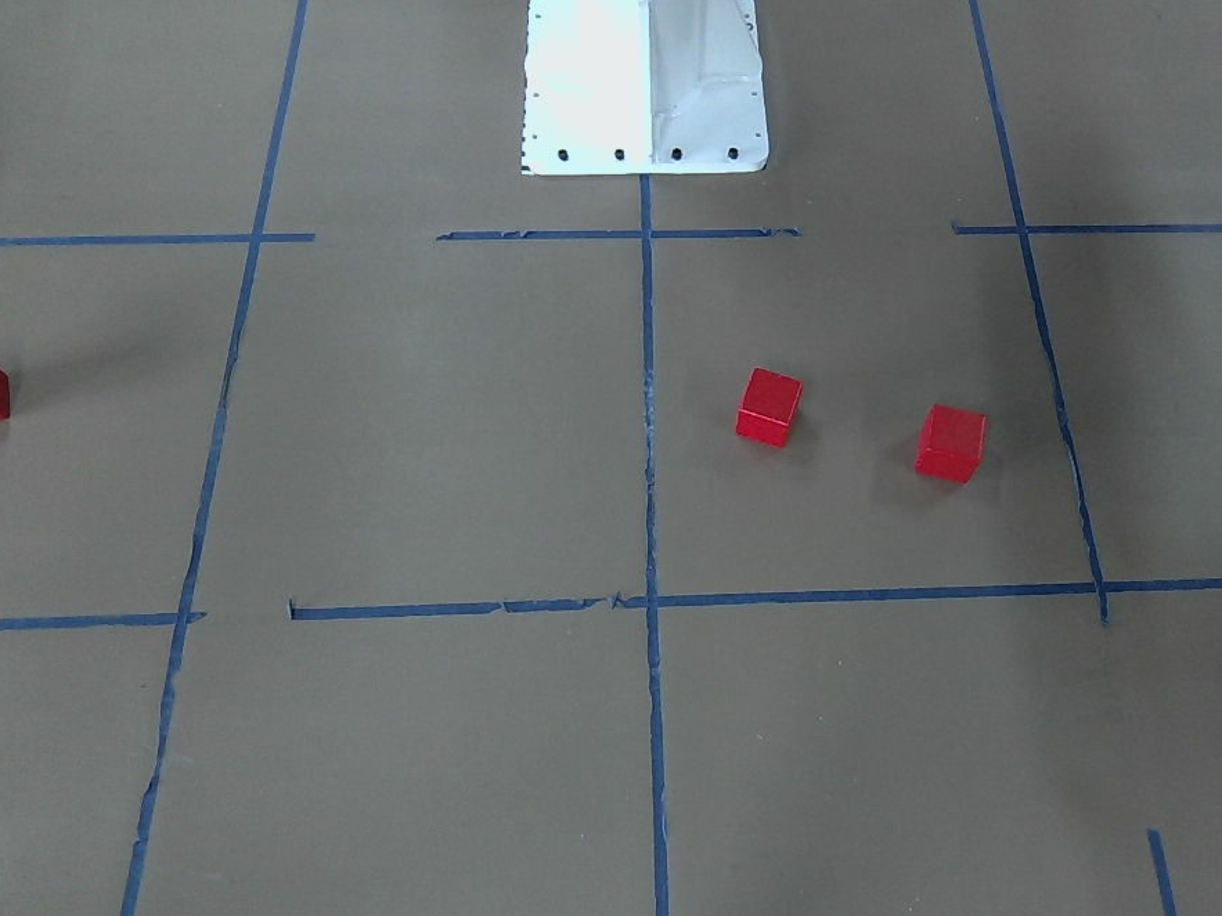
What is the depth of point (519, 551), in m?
0.848
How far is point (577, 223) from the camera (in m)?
1.004
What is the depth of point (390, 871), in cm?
73.8
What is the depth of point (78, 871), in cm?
72.6
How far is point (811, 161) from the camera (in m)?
1.053
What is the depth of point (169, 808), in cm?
75.0
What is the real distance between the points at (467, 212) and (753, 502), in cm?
44.2
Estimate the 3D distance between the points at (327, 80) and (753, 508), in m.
0.691
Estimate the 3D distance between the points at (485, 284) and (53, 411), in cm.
41.1
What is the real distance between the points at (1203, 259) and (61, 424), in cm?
114.5
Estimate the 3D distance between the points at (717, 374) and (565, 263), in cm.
20.2
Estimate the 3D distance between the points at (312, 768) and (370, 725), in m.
0.054
